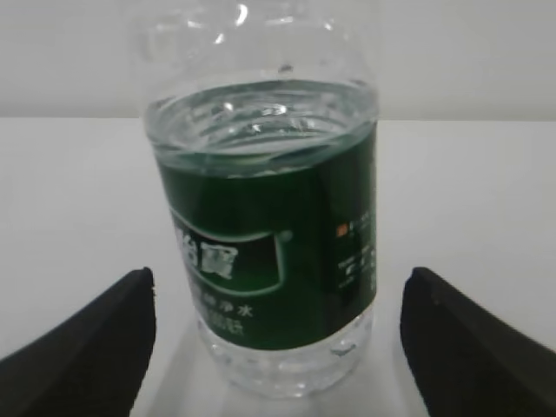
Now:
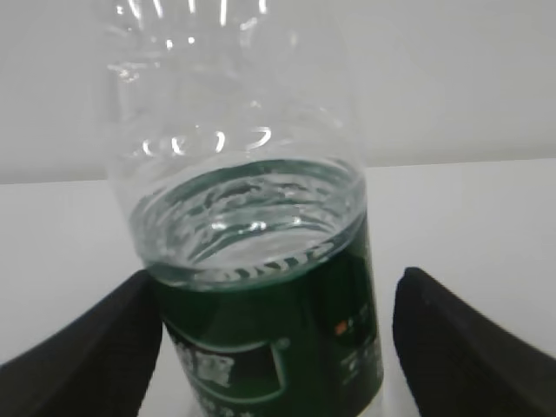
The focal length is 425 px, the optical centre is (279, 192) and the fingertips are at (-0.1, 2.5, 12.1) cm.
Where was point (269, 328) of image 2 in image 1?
[274, 219]
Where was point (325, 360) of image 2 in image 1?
[324, 259]
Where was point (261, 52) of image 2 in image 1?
out of view
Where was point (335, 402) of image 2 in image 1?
[329, 304]
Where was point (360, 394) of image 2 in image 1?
[352, 302]
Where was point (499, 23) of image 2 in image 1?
out of view
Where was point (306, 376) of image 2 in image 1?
[304, 272]
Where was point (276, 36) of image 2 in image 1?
out of view
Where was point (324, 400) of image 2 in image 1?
[319, 300]
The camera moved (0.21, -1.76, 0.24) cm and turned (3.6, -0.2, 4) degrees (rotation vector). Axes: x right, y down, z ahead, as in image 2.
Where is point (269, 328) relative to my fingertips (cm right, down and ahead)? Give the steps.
Match in image 1: (274, 219)
Lens distortion: small
Without the rotation = (274, 219) rotated by (-3.6, 0.2, -4) degrees = (278, 246)
Disparity in y = 246 - 328 = -82 px
Pixels from centre = 246 - 192 = 54 px
Depth = (focal length * move down - pixels from centre * move ahead) / disparity = (425 * (-1.76) - 54 * 0.24) / (-82) = (-748 - 12.96) / (-82) = -760.96 / (-82) = 9.3 cm
Right of the camera = (x - centre x) * depth / focal length = (269 - 279) * 9.3 / 425 = -0.2 cm
Down from the camera = (y - centre y) * depth / focal length = (328 - 192) * 9.3 / 425 = 3.0 cm
From the fingertips = (right, down, depth) - fingertips = (-0.2, 3.0, 9.3) - (-0.1, 2.5, 12.1) = (-0.1, 0.5, -2.8) cm
Would closing now pinch that exact spot? maybe
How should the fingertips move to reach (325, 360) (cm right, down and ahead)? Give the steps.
Match in image 1: (324, 259)
Lens distortion: small
Without the rotation = (324, 259) rotated by (-3.6, 0.2, -4) degrees = (332, 283)
Disparity in y = 283 - 360 = -77 px
Pixels from centre = 283 - 192 = 91 px
Depth = (focal length * move down - pixels from centre * move ahead) / disparity = (425 * (-1.76) - 91 * 0.24) / (-77) = (-748 - 21.84) / (-77) = -769.84 / (-77) = 10.0 cm
Right of the camera = (x - centre x) * depth / focal length = (325 - 279) * 10.0 / 425 = 1.1 cm
Down from the camera = (y - centre y) * depth / focal length = (360 - 192) * 10.0 / 425 = 4.0 cm
From the fingertips = (right, down, depth) - fingertips = (1.1, 4.0, 10.0) - (-0.1, 2.5, 12.1) = (1.2, 1.5, -2.1) cm
Would closing now pinch that exact spot? maybe
